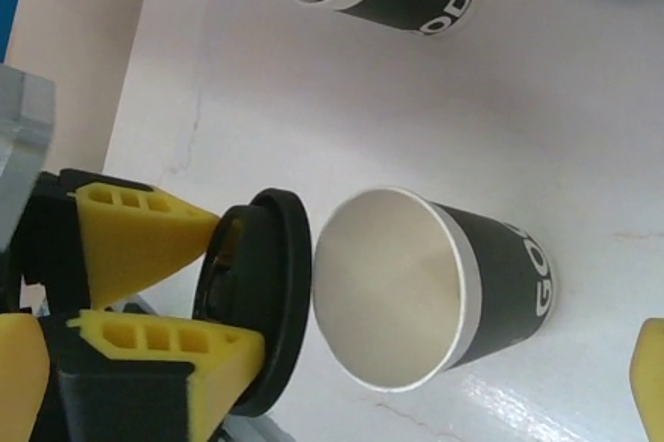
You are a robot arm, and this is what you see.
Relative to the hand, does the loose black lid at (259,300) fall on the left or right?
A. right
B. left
B.
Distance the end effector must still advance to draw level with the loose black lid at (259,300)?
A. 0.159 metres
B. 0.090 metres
B.
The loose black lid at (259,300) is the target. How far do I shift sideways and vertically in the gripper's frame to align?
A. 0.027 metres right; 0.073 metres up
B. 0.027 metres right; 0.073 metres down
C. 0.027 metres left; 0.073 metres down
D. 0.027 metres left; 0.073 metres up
C.
